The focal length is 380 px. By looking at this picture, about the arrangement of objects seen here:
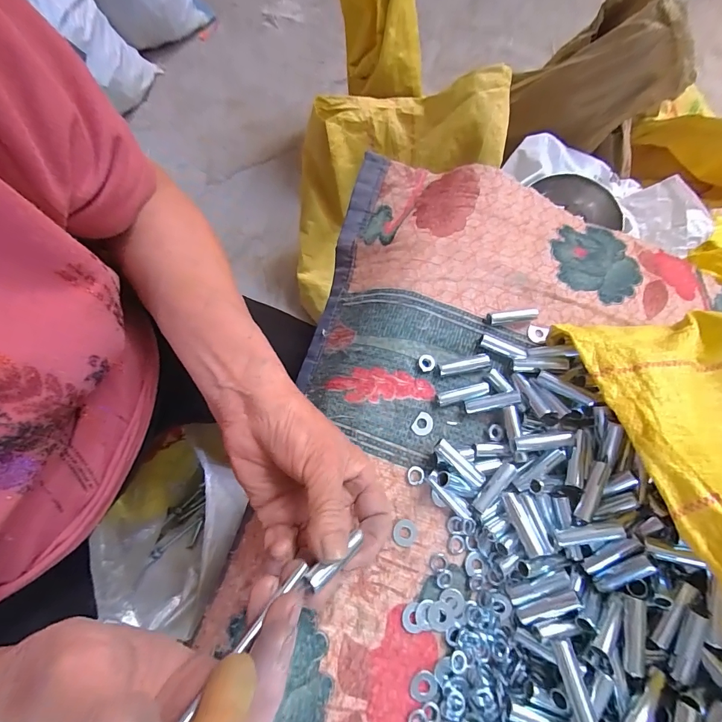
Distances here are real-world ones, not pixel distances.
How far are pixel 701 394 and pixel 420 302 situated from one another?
21.7 cm

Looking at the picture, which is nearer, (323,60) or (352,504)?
(352,504)

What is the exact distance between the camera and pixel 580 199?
0.531 meters

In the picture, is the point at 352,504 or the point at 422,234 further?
the point at 422,234

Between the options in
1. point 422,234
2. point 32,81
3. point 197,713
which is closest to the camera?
point 197,713

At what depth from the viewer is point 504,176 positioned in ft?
1.193

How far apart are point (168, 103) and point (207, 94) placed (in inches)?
3.49

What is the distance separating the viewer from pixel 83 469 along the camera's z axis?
30.2 cm

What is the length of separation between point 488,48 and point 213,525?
1243mm

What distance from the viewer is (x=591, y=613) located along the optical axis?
258 millimetres

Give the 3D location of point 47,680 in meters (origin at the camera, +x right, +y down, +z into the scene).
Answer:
(-0.120, 0.123, 0.153)

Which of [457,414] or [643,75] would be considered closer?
[457,414]

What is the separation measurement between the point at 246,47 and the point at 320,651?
1113 millimetres

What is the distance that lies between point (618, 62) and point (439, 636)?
765 millimetres

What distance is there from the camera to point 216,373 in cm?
26.1

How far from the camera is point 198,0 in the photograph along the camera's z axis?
80.4 centimetres

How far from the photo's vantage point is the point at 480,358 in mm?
313

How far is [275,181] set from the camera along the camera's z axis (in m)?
0.881

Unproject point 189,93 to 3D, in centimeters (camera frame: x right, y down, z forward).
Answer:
(-38.8, -60.9, 86.5)

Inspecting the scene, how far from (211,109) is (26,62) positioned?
0.842m

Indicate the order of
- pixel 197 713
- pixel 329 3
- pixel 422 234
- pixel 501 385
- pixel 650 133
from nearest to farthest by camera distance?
1. pixel 197 713
2. pixel 501 385
3. pixel 422 234
4. pixel 650 133
5. pixel 329 3

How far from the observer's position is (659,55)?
1.681ft

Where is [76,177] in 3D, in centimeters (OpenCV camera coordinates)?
(-16.5, -10.7, 22.4)
